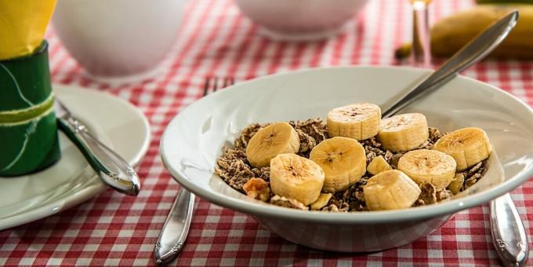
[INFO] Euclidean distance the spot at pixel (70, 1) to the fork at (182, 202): 0.263 metres.
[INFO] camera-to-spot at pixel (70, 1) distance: 0.864 metres.
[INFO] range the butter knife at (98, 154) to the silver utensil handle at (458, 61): 0.240 metres.
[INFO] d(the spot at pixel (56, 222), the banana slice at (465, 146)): 0.249 metres.
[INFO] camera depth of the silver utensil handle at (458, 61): 0.725 metres.
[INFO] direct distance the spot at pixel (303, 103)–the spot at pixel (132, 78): 0.247 metres.
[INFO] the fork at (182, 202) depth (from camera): 0.669 metres.
